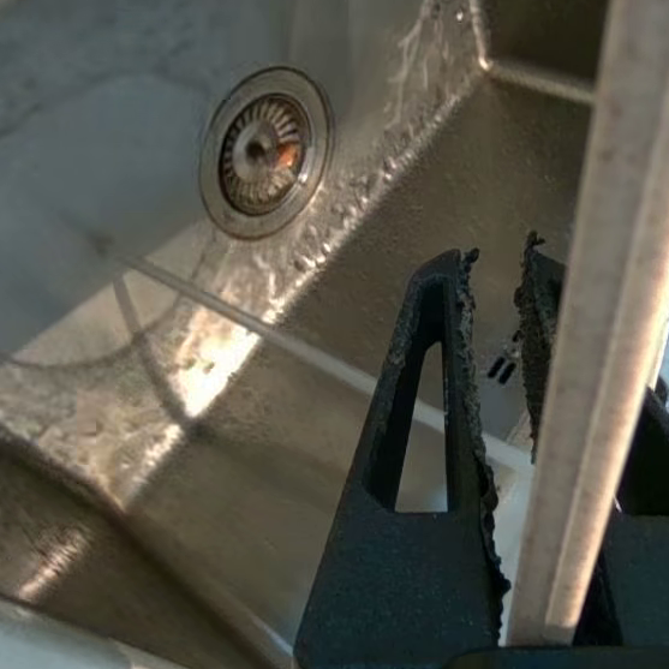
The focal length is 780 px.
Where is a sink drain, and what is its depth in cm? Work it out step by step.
Position in the image: (270, 129)
Edge pixels: (241, 235), (288, 69)
Span in the image = √((288 − 241)² + (235 − 69)²) = 173 px
Real span ≈ 11.3 cm
Depth = focal length × real span / span in the image = 780 × 11.3 / 173 = 50.9 cm
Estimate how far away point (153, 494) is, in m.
0.508
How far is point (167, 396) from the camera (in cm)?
51.0
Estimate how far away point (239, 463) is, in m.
0.517
